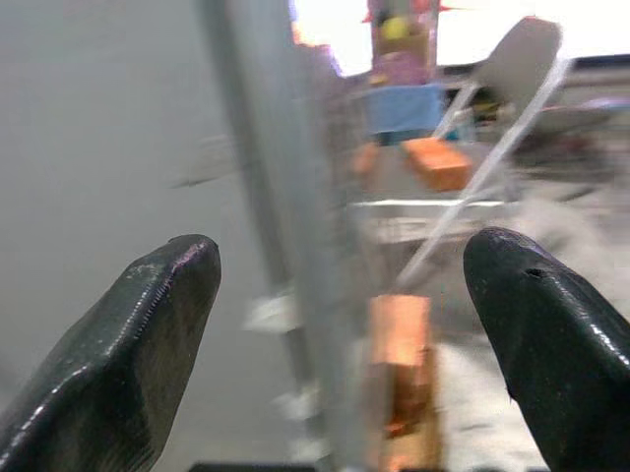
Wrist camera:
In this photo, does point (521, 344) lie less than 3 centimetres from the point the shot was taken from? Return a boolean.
false
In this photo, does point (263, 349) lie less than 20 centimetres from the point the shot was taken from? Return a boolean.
false
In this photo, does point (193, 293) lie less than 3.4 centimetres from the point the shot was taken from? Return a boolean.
false
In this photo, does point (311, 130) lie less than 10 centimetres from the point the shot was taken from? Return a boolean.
false
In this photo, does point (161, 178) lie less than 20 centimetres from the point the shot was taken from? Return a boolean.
false
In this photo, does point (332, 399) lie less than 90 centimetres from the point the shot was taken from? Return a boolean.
true
